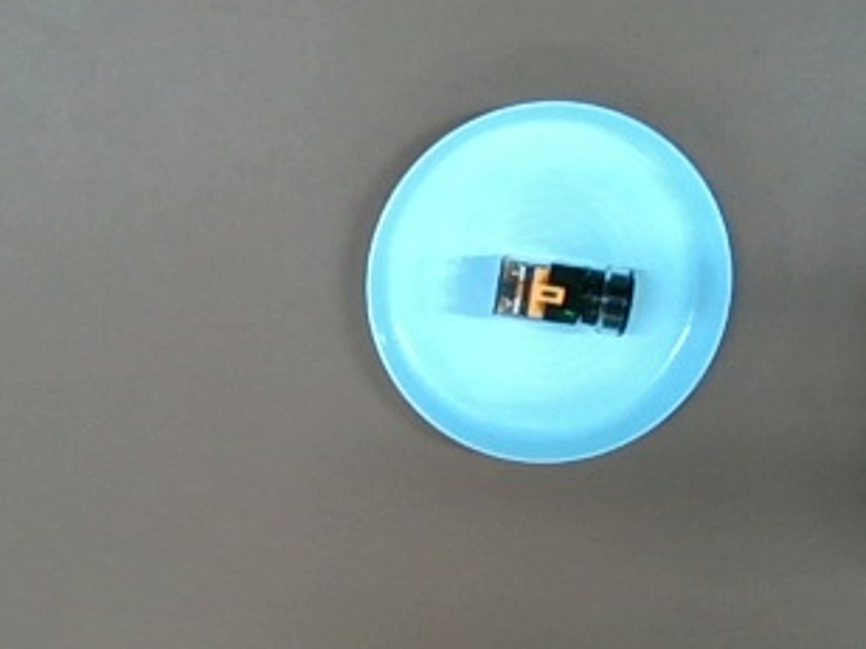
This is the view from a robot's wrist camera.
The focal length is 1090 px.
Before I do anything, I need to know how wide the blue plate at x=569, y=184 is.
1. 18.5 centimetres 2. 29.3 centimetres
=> 1.
